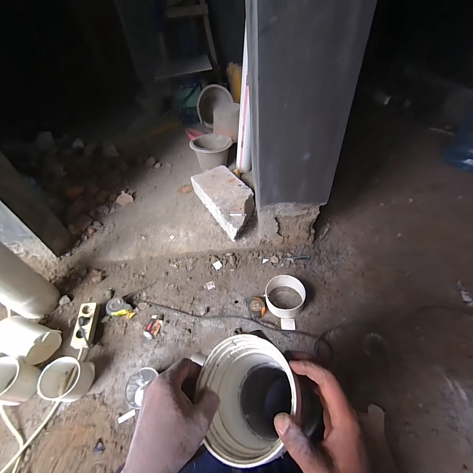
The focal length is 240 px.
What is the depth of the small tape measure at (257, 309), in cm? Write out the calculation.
Endpoints: (256, 296), (256, 318)
Physical size ~ 8.4 cm
Apparent size = 318 - 296 = 22 px
Distance = focal length * physical size / apparent size = 240 * 8.4 / 22 = 91.6 cm
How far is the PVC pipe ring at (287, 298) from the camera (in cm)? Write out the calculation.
Endpoints: (285, 274), (285, 318)
Physical size ~ 16.4 cm
Apparent size = 318 - 274 = 44 px
Distance = focal length * physical size / apparent size = 240 * 16.4 / 44 = 89.5 cm
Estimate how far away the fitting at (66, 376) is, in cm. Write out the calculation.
Endpoints: (38, 379), (94, 379)
Physical size ~ 17.8 cm
Apparent size = 94 - 38 = 56 px
Distance = focal length * physical size / apparent size = 240 * 17.8 / 56 = 76.3 cm
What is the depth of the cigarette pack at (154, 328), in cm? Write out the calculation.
Endpoints: (160, 314), (148, 339)
Physical size ~ 10.4 cm
Apparent size = sqrt((160 - 148)**2 + (339 - 314)**2) = 28 px
Distance = focal length * physical size / apparent size = 240 * 10.4 / 28 = 89.1 cm
